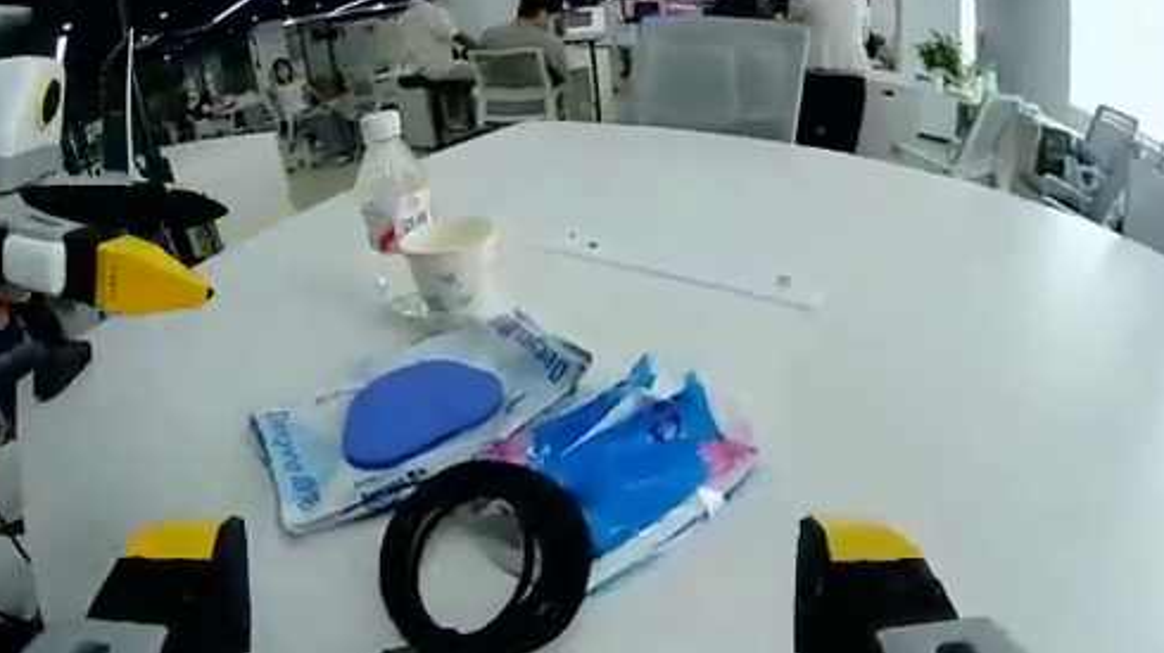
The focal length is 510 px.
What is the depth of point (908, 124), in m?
2.039
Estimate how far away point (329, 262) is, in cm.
58.6
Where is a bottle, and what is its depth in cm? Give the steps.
Pixel: (390, 191)
Edge pixels: (365, 219), (430, 206)
Span in pixels = √((430 − 365)² + (219 − 206)²) = 66 px
True span ≈ 5.6 cm
Distance from the camera = focal length × true span / span in pixels = 510 × 5.6 / 66 = 43.3 cm
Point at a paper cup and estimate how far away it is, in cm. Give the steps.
Pixel: (450, 255)
Edge pixels: (412, 275), (495, 267)
Span in pixels = √((495 − 412)² + (275 − 267)²) = 83 px
True span ≈ 6.4 cm
Distance from the camera = focal length × true span / span in pixels = 510 × 6.4 / 83 = 39.3 cm
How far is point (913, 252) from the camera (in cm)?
45.4
